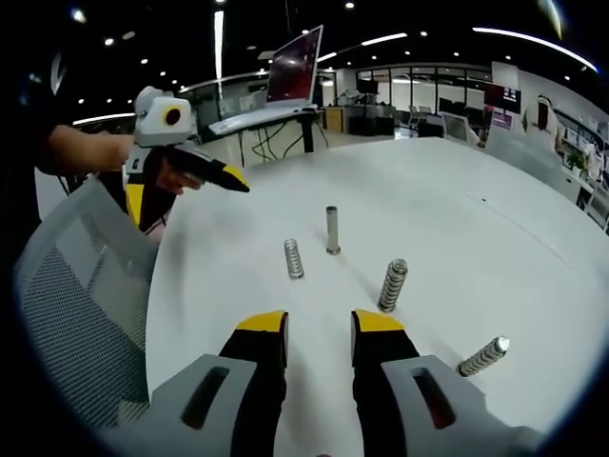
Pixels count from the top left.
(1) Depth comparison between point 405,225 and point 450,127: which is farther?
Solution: Point 450,127.
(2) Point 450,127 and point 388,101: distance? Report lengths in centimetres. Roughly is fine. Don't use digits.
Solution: Four hundred seventeen centimetres.
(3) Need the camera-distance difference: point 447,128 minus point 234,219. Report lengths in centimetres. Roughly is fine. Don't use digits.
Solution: One hundred sixty-one centimetres.
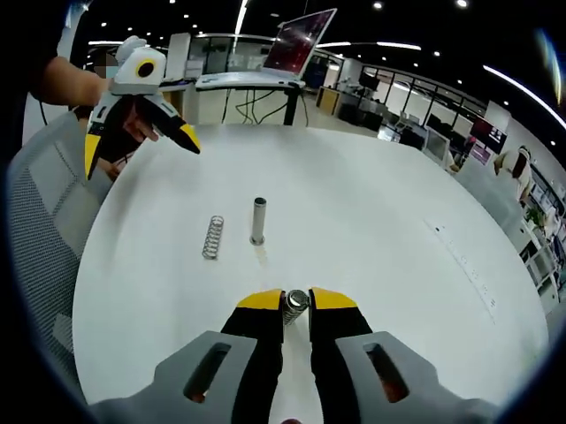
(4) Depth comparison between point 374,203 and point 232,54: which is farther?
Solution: Point 232,54.
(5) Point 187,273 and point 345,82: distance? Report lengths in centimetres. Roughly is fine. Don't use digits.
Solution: Six hundred ten centimetres.
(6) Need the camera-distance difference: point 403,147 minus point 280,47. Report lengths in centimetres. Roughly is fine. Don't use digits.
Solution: Thirty centimetres.
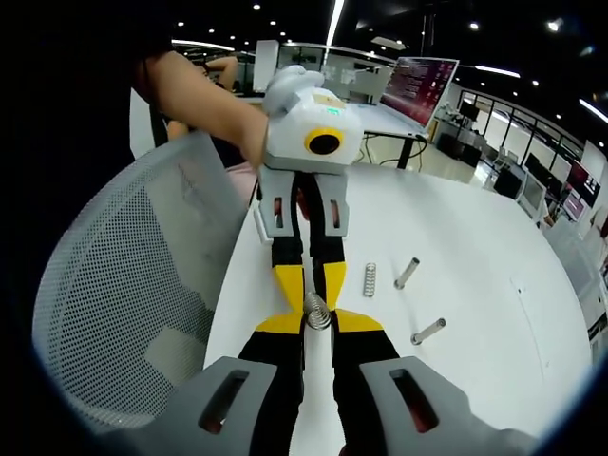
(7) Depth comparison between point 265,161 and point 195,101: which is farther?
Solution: Point 195,101.
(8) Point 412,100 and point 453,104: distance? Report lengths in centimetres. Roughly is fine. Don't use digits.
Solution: Six hundred thirty-two centimetres.
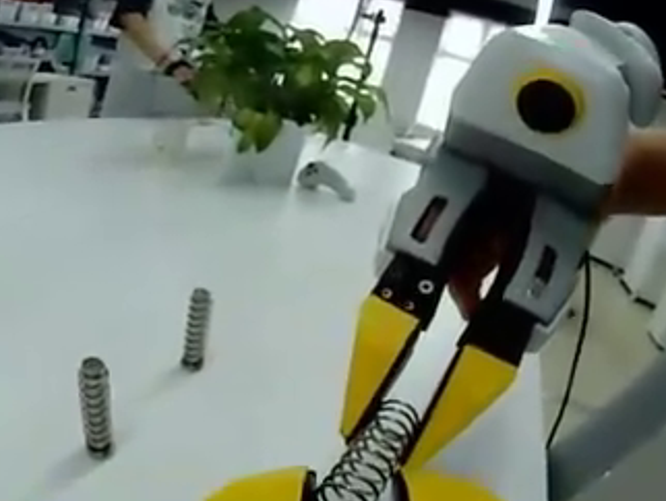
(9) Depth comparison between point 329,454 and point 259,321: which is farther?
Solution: Point 259,321.
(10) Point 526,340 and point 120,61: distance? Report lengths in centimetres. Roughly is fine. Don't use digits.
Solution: One hundred sixty-two centimetres.
